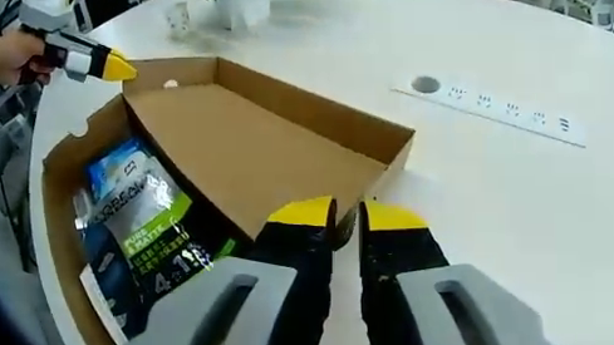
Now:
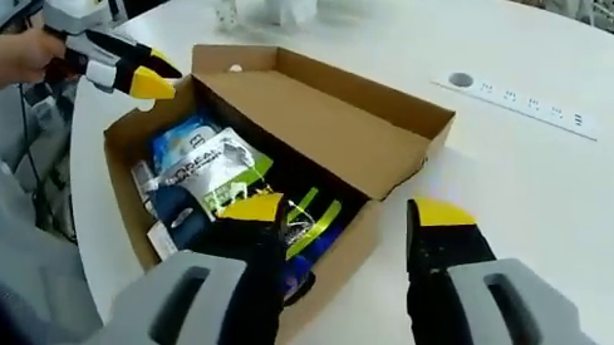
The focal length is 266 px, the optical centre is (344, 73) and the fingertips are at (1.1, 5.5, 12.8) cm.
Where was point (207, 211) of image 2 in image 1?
[126, 257]
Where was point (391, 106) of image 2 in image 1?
[342, 125]
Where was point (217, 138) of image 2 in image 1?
[143, 169]
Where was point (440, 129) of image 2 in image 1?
[397, 151]
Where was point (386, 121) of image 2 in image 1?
[335, 142]
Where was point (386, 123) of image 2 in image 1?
[335, 145]
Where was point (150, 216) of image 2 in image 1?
[82, 256]
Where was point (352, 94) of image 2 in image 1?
[298, 112]
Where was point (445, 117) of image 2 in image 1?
[403, 137]
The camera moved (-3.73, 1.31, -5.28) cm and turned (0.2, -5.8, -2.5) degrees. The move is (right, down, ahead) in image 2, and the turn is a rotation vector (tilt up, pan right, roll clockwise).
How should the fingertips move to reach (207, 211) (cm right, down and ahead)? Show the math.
Same point in image 1: (126, 257)
Lens distortion: too large to triangulate
Depth by eye: about 17.1 cm
Right of the camera: about -11.0 cm
Down from the camera: about 11.0 cm
From the fingertips = (right, down, depth) - fingertips = (-11.0, 11.0, 17.1) - (1.1, 5.5, 12.8) = (-12.1, 5.5, 4.3) cm
Between the fingers? no
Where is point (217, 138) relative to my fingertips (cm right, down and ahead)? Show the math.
Same point in image 1: (143, 169)
Lens distortion: too large to triangulate
Depth by eye: about 25.3 cm
Right of the camera: about -13.4 cm
Down from the camera: about 6.9 cm
From the fingertips = (right, down, depth) - fingertips = (-13.4, 6.9, 25.3) - (1.1, 5.5, 12.8) = (-14.5, 1.4, 12.5) cm
Between the fingers? no
